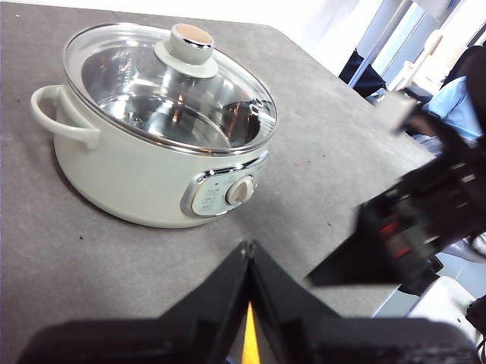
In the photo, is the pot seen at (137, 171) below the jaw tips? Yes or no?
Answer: No.
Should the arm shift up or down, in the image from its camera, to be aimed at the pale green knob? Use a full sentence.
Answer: To line up on the pale green knob, the camera view shows the gripper should go up.
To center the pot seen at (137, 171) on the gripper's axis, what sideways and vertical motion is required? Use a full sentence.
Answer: To line the gripper up with the pot seen at (137, 171) in its own frame, it should move 0.107 m to the left and 0.034 m down.
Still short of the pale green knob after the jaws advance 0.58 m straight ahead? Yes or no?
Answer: no
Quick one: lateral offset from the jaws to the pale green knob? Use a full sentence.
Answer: Seen from the wrist camera, the pale green knob is offset from the fingertips by 0.060 m to the left.
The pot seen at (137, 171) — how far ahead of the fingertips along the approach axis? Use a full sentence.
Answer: Depth-wise, along the approach, the pot lies in front of the fingers by 0.206 m.
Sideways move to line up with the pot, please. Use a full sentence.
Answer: The off-center distance of the pot from the gripper centerline is 0.107 m to the left.
